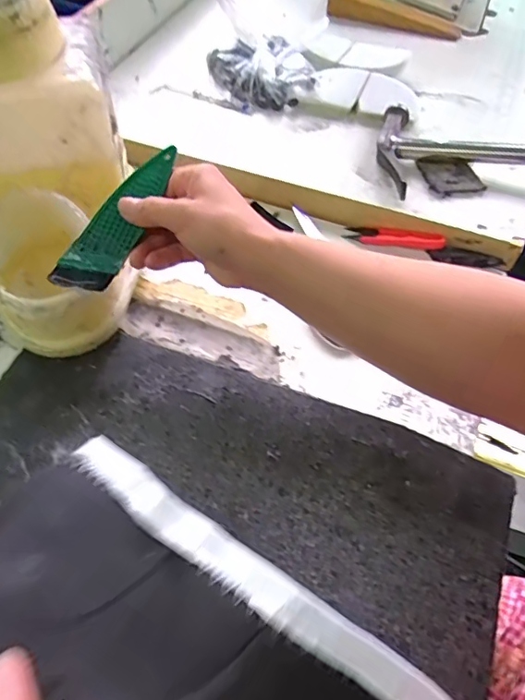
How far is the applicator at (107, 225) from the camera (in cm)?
40.0
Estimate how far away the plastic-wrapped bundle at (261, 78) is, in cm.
65.5
